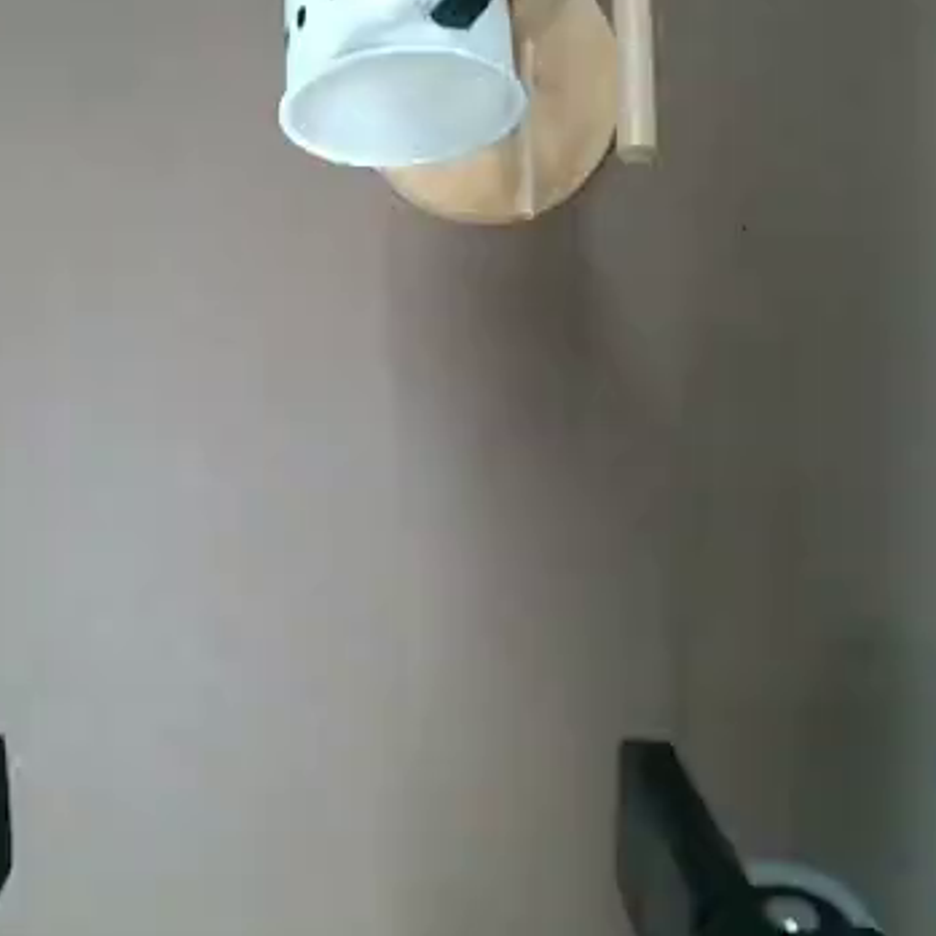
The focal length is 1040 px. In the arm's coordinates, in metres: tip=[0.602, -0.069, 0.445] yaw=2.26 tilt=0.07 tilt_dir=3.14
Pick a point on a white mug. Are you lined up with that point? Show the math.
White mug: at (403, 79)
Going straight down, the gripper lands at: (338, 449)
Offset right in the picture ≈ 0.026 m
Offset up in the picture ≈ 0.159 m
Picture right, in the arm's axes = (cos(yaw), sin(yaw)) = (cos(2.26), sin(2.26)) = (-0.636, 0.772)
Picture up, in the arm's axes = (-sin(yaw), cos(yaw)) = (-0.772, -0.636)
Move = offset right × picture right + offset up × picture up = 0.026 × (-0.636, 0.772) + 0.159 × (-0.772, -0.636) = (-0.139, -0.081) m
Goal = tip + move = (0.602, -0.069) + (-0.139, -0.081) = (0.463, -0.150) m
Length of the move = √((-0.139)² + (-0.081)²) = 0.161 m
Lined up (within 0.02 m)? 0.161 ≥ 0.02, so no
